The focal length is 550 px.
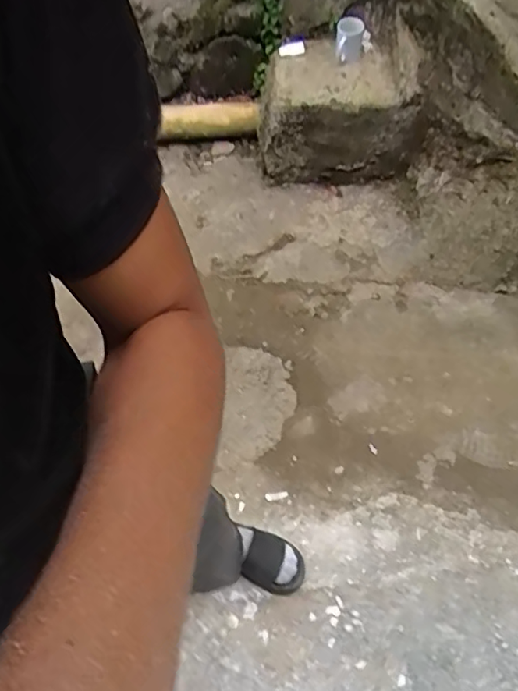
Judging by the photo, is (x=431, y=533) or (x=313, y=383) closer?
(x=431, y=533)

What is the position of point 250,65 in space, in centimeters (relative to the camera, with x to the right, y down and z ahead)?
(-2.7, -93.0, 184.0)

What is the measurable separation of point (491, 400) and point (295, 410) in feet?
1.763

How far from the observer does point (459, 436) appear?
4.891 feet

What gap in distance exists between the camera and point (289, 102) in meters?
1.676

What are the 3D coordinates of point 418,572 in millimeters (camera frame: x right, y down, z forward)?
(377, 536, 1309)

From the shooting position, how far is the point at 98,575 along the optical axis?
0.154m

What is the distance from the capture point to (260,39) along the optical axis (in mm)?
1763

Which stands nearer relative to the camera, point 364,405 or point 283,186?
point 364,405

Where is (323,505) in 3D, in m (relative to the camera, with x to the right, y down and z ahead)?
(0.163, 0.407, 1.405)

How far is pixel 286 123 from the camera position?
170.1cm

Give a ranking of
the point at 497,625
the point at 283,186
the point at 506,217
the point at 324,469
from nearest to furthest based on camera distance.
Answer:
the point at 497,625 < the point at 324,469 < the point at 506,217 < the point at 283,186

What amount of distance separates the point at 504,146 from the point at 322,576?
1.292 metres

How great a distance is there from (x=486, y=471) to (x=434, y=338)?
0.400 metres

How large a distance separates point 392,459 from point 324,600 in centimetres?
39.5

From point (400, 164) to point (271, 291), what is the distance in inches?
22.20

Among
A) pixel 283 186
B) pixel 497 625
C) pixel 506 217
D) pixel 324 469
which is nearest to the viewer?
pixel 497 625

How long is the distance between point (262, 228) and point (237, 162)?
28.3 centimetres

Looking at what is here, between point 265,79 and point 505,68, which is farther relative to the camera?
point 265,79

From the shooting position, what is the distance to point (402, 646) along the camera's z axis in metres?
1.222

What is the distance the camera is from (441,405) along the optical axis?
5.054 feet

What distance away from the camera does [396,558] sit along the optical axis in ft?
4.354

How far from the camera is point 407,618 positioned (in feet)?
4.118
